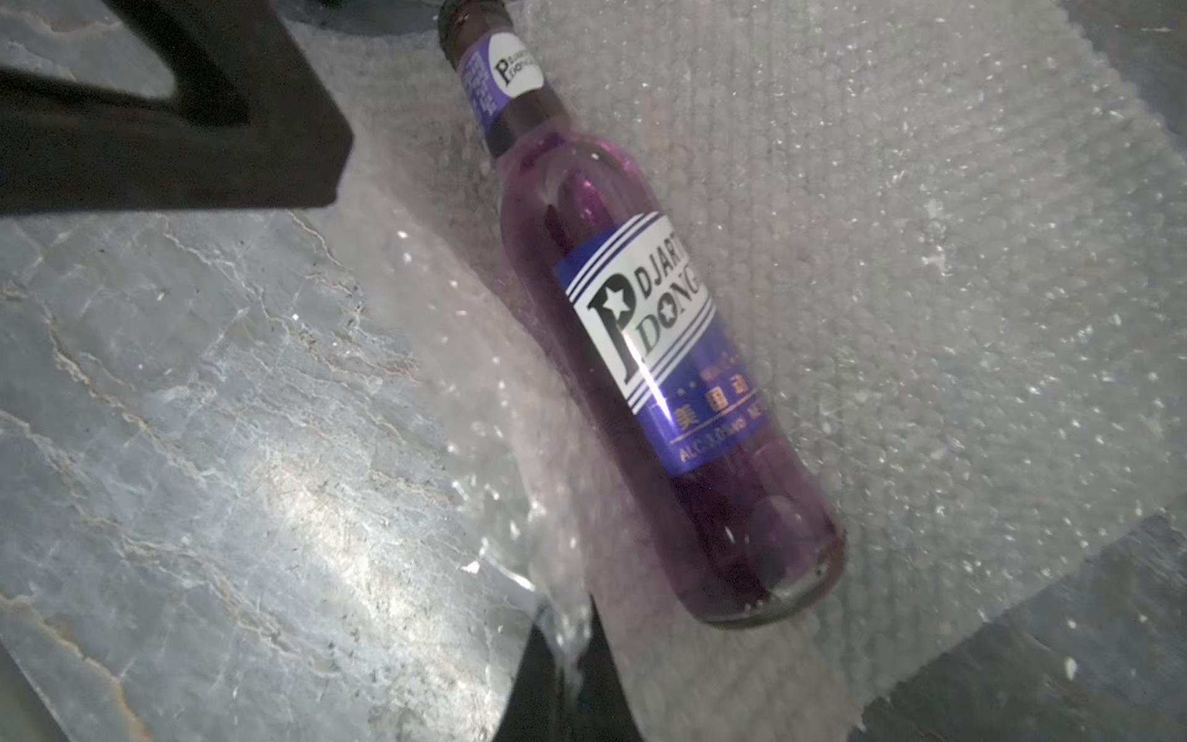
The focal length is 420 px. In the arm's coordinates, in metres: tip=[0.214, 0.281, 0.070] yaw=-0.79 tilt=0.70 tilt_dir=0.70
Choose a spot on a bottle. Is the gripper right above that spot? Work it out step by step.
Bottle: at (748, 532)
Spot straight below the gripper: (577, 608)
Error right in the image ≈ 0.043 m
Error up in the image ≈ 0.015 m
Image right, in the arm's axes = (cos(yaw), sin(yaw)) = (cos(-0.79), sin(-0.79)) = (0.704, -0.710)
Image up, in the arm's axes = (-sin(yaw), cos(yaw)) = (0.710, 0.704)
Move = error right × image right + error up × image up = 0.043 × (0.704, -0.710) + 0.015 × (0.710, 0.704) = (0.041, -0.020) m
New position = tip + move = (0.214, 0.281) + (0.041, -0.020) = (0.255, 0.261) m
Distance to move = √(0.041² + (-0.020)²) = 0.046 m
Lined up (within 0.02 m)? 0.046 ≥ 0.02, so no
